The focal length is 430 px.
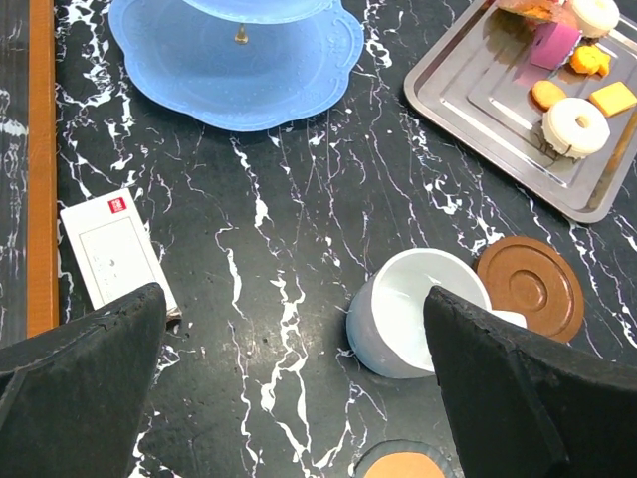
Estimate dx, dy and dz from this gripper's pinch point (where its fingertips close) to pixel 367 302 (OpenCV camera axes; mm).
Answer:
(43, 25, 153)

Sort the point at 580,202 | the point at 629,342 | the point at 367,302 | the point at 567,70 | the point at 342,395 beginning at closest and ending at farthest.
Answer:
the point at 367,302 < the point at 342,395 < the point at 629,342 < the point at 580,202 < the point at 567,70

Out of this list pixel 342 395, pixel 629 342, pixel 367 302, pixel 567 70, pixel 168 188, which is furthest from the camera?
pixel 567 70

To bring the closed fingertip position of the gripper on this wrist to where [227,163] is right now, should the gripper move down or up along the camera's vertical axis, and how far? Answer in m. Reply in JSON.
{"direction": "up", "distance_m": 0.091}

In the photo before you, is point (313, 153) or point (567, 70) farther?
point (567, 70)

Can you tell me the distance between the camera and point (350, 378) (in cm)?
35.7

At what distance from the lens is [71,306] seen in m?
0.334

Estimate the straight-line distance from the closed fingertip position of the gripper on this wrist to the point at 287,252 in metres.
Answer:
0.241

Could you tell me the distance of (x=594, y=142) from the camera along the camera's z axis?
470mm

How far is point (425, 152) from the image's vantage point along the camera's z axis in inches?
18.14

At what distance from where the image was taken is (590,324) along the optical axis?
42.0 cm

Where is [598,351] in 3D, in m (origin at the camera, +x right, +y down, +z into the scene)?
(0.263, 0.105, 0.411)

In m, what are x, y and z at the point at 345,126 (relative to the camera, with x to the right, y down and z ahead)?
(0.028, -0.117, 0.454)

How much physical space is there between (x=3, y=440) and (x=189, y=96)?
0.402m

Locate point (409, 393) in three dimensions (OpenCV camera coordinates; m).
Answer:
(0.076, 0.130, 0.362)

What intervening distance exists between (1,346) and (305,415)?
239 millimetres

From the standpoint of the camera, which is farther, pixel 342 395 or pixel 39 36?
pixel 39 36

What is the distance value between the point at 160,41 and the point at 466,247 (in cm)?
37.3

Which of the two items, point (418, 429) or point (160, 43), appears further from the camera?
point (160, 43)

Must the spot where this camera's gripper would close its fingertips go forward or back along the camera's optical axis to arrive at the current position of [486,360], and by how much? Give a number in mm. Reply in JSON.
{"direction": "back", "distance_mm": 46}

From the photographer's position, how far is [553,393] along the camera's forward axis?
7.7 centimetres

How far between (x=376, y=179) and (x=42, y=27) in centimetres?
35.8

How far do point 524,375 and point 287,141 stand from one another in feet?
1.231

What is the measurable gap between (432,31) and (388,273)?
370 millimetres

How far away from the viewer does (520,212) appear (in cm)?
45.4

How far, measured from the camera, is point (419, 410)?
35.8 centimetres

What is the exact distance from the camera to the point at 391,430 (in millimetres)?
348
